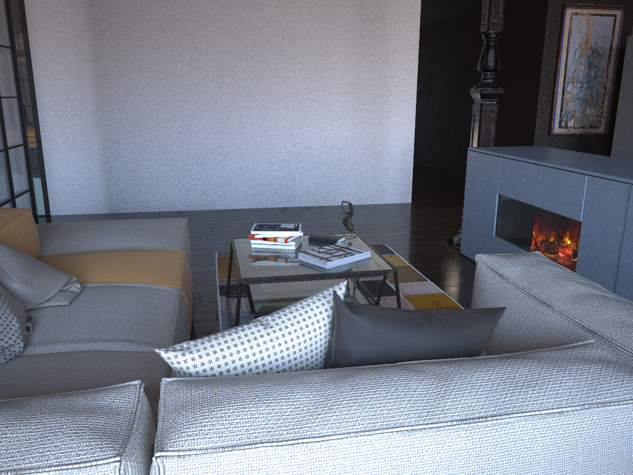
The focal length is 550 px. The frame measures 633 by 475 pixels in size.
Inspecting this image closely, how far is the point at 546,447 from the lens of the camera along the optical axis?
1035 millimetres

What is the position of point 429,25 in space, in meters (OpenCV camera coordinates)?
(1.94, -3.69, 9.37)

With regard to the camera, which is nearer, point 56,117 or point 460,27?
point 56,117

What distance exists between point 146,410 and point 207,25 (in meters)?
5.17

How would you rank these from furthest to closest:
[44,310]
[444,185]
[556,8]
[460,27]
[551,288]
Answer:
[460,27]
[444,185]
[556,8]
[44,310]
[551,288]

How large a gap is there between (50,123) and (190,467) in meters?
5.41

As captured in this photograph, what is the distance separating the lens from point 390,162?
20.5 ft

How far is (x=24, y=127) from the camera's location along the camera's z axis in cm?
452

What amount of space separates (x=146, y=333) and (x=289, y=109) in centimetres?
430

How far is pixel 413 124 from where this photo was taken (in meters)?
6.20

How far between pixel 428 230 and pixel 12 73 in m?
3.74

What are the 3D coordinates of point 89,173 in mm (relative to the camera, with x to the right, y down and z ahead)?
(-2342, -698, 5667)

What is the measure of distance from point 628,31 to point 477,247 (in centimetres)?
423

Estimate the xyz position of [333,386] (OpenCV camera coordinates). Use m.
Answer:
(0.03, 0.29, 1.08)

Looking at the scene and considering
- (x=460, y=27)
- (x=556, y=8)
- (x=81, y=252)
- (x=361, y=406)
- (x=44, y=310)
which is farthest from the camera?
(x=460, y=27)

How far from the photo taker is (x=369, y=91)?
6009 mm

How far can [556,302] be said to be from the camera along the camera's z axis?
5.23 feet

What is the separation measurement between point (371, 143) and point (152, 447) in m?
5.43

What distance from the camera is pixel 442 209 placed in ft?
19.8

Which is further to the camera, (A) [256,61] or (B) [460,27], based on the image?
(B) [460,27]

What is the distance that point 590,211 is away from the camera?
9.30ft

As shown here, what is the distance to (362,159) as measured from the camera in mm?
6187

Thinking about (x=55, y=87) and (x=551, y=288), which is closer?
(x=551, y=288)
